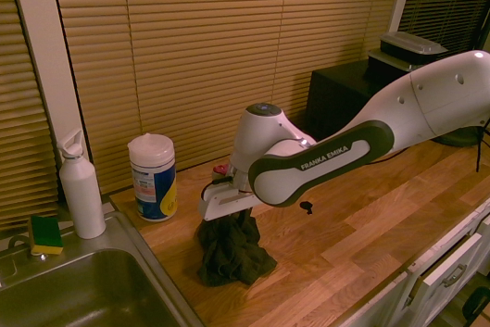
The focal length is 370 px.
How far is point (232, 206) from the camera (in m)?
0.81
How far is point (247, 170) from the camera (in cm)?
74.6
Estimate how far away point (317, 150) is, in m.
0.59
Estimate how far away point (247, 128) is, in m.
0.70
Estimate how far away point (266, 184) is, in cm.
63.1
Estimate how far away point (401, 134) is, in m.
0.56
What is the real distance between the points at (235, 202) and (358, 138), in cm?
33.8
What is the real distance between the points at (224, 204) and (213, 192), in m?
0.05
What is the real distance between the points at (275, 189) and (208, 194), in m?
0.19
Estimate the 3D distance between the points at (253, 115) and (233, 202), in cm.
21.1
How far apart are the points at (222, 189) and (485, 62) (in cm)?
50.0
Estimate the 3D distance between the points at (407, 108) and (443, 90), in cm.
5.3
